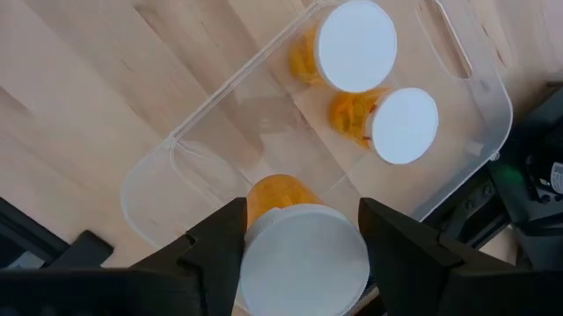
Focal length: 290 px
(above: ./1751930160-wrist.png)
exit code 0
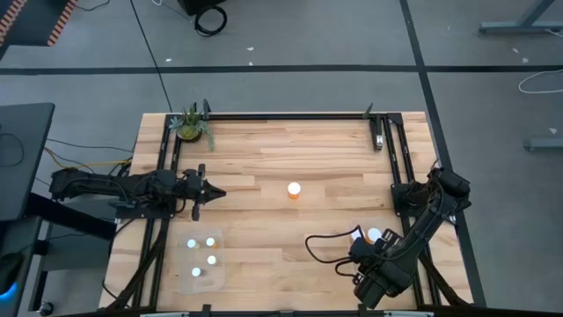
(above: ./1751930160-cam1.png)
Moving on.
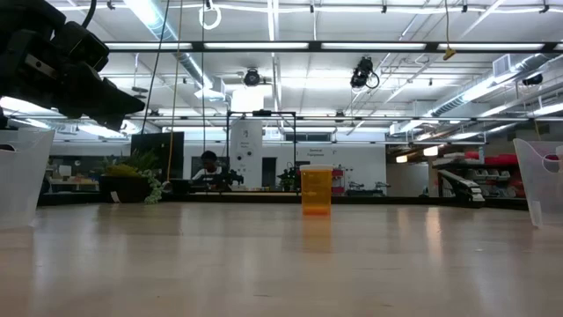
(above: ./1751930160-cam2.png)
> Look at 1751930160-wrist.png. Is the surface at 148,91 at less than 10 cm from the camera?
No.
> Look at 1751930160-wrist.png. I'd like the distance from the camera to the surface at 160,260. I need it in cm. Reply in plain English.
About 6.1 cm.
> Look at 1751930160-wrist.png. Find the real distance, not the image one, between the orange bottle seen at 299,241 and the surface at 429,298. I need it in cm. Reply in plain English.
That's roughly 3.7 cm.
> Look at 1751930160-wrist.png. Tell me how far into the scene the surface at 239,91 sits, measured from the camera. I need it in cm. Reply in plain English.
I'd say 20.1 cm.
